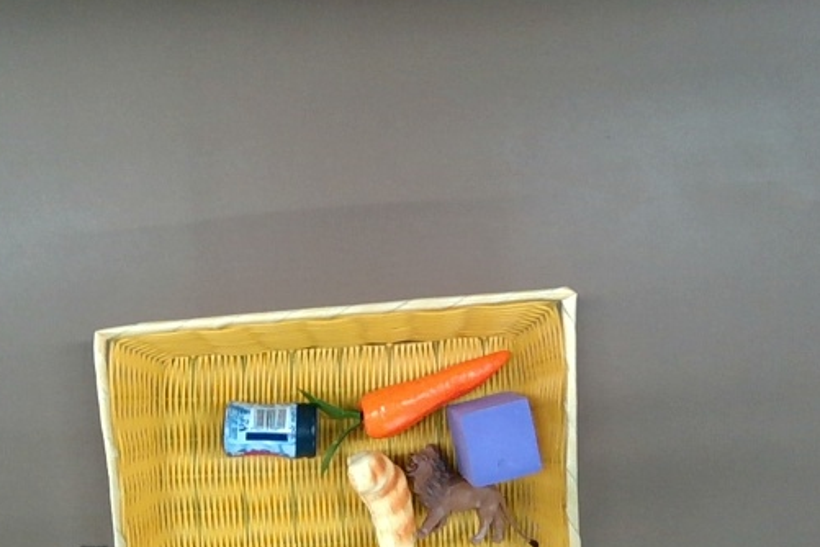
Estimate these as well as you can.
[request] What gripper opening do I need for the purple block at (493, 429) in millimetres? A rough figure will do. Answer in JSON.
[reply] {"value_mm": 64}
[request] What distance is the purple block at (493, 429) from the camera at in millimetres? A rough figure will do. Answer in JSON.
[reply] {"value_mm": 508}
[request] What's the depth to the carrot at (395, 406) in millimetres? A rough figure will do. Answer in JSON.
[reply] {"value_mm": 534}
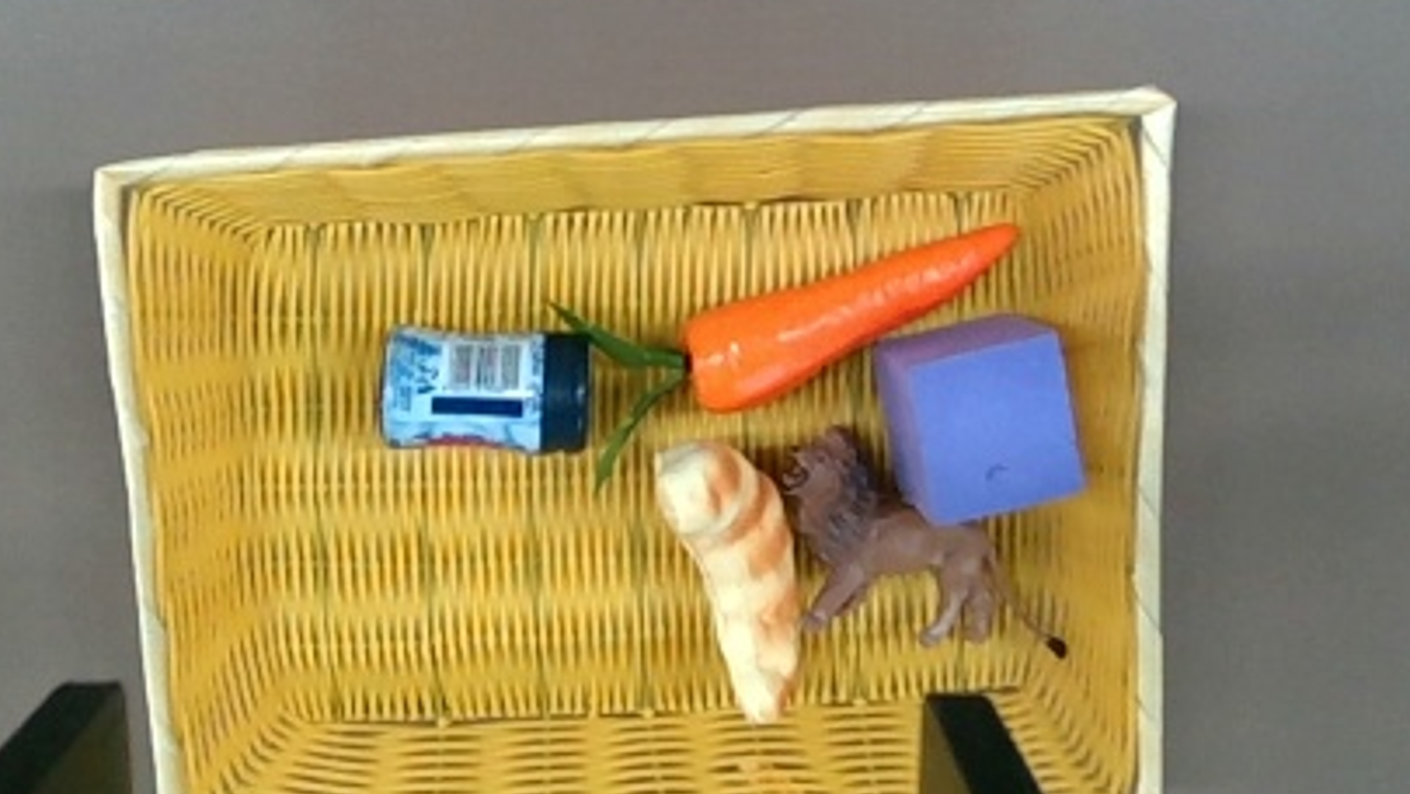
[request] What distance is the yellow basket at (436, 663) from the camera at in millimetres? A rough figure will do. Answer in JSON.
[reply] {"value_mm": 558}
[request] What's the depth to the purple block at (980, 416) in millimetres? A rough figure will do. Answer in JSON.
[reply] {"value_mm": 489}
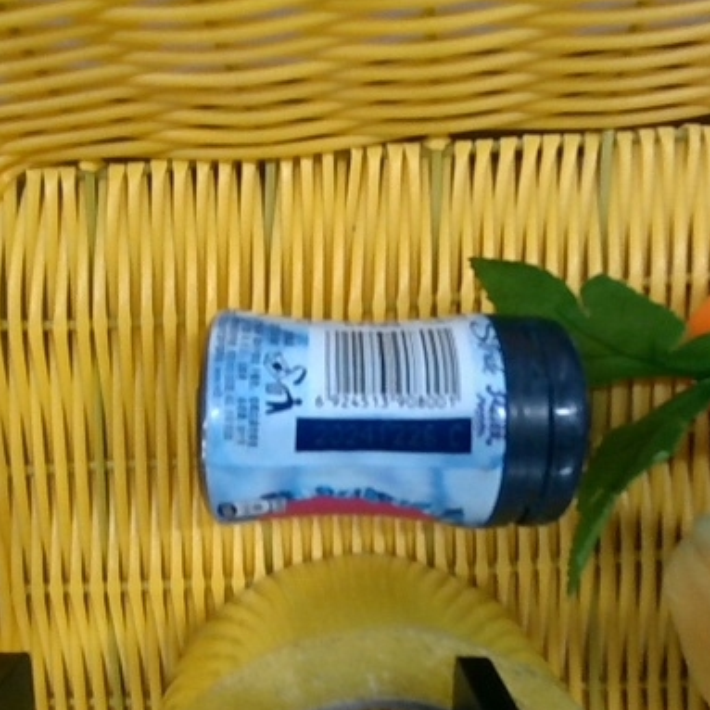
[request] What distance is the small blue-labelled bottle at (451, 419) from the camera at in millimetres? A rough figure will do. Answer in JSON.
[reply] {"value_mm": 141}
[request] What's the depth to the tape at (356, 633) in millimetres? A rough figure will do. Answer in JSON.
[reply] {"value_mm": 159}
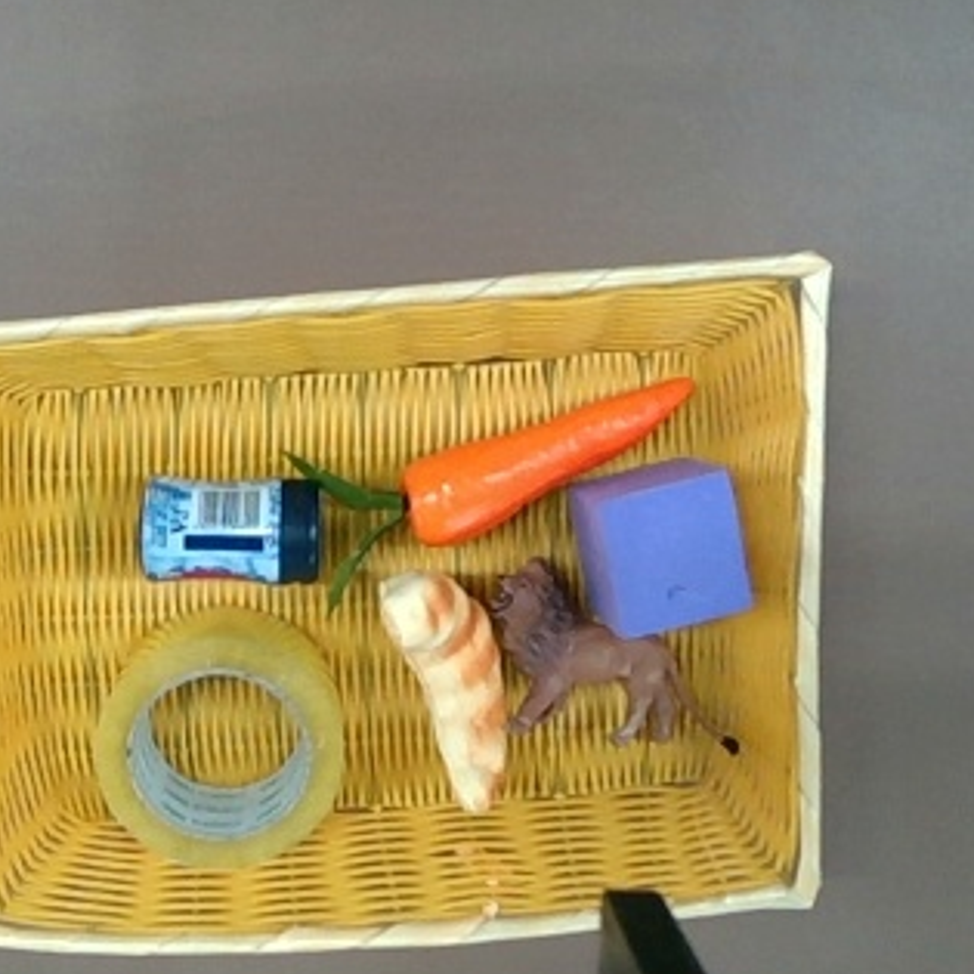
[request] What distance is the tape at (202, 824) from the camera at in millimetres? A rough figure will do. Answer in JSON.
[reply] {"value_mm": 554}
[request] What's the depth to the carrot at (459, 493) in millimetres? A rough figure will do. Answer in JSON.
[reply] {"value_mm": 526}
